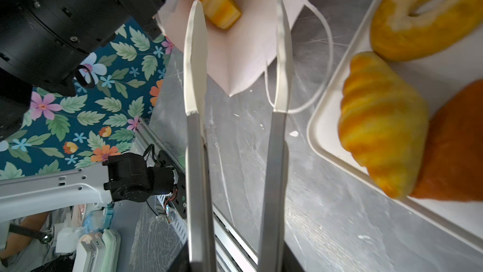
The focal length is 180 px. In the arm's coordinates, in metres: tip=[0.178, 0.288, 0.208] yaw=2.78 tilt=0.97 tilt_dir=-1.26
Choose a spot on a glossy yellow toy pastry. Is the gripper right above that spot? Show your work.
Glossy yellow toy pastry: pixel (409, 34)
Where the gripper would land: (333, 211)
Gap right in the picture ~ 0.100 m
Gap up in the picture ~ 0.163 m
Picture right, in the arm's axes = (cos(yaw), sin(yaw)) = (cos(2.78), sin(2.78)) = (-0.935, 0.354)
Picture up, in the arm's axes = (-sin(yaw), cos(yaw)) = (-0.354, -0.935)
Move = gap right * picture right + gap up * picture up = 0.100 * (-0.935, 0.354) + 0.163 * (-0.354, -0.935) = (-0.151, -0.117) m
New position = tip + move = (0.178, 0.288) + (-0.151, -0.117) = (0.027, 0.171) m
Length of the move = sqrt((-0.151)**2 + (-0.117)**2) = 0.191 m
Lined up (within 0.02 m)? 0.191 >= 0.02, so no
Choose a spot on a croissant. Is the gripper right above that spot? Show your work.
Croissant: pixel (384, 118)
Where the gripper would land: (333, 211)
Gap right in the picture ~ 0.069 m
Gap up in the picture ~ 0.082 m
Picture right, in the arm's axes = (cos(yaw), sin(yaw)) = (cos(2.78), sin(2.78)) = (-0.935, 0.354)
Picture up, in the arm's axes = (-sin(yaw), cos(yaw)) = (-0.354, -0.935)
Move = gap right * picture right + gap up * picture up = 0.069 * (-0.935, 0.354) + 0.082 * (-0.354, -0.935) = (-0.094, -0.052) m
New position = tip + move = (0.178, 0.288) + (-0.094, -0.052) = (0.084, 0.236) m
Length of the move = sqrt((-0.094)**2 + (-0.052)**2) = 0.107 m
Lined up (within 0.02 m)? 0.107 >= 0.02, so no
